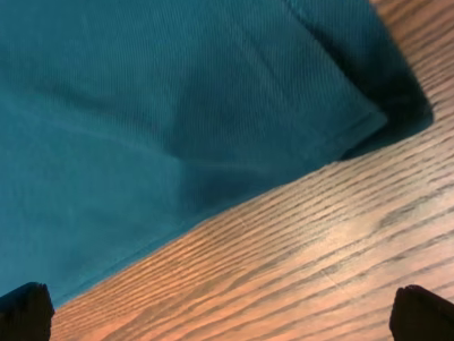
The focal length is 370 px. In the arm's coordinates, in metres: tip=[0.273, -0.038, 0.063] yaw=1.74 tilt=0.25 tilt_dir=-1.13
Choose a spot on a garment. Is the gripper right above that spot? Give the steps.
Garment: at (96, 101)
Where the gripper would land: (261, 174)
Error right in the picture ≈ -0.075 m
Error up in the picture ≈ 0.025 m
Picture right, in the arm's axes = (cos(yaw), sin(yaw)) = (cos(1.74), sin(1.74)) = (-0.168, 0.986)
Picture up, in the arm's axes = (-sin(yaw), cos(yaw)) = (-0.986, -0.168)
Move = error right × picture right + error up × picture up = -0.075 × (-0.168, 0.986) + 0.025 × (-0.986, -0.168) = (-0.012, -0.078) m
Target = tip + move = (0.273, -0.038) + (-0.012, -0.078) = (0.261, -0.116) m
Distance to move = √((-0.012)² + (-0.078)²) = 0.079 m
Lined up (within 0.02 m)? 0.079 ≥ 0.02, so no
